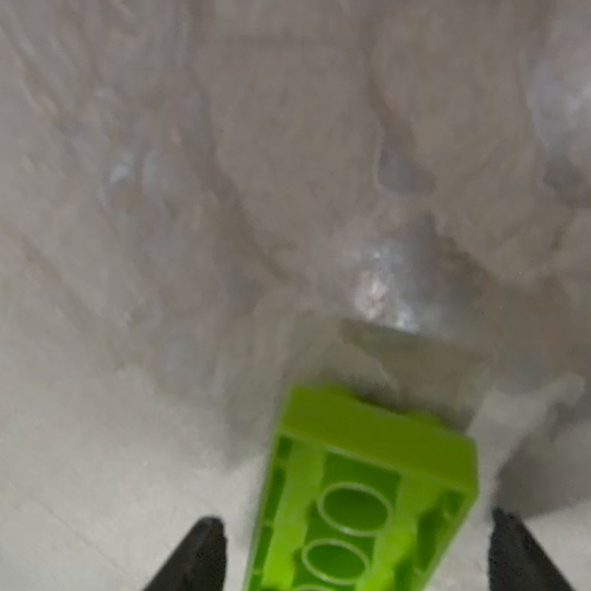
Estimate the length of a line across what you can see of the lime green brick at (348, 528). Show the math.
Physical size ≈ 3.2 cm
Endpoints: (262, 502), (441, 556)
Size in pixels = √((441 - 262)² + (556 - 502)²) = 187 px
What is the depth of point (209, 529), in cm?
8.8
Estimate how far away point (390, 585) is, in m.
0.10
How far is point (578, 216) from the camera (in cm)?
6.8
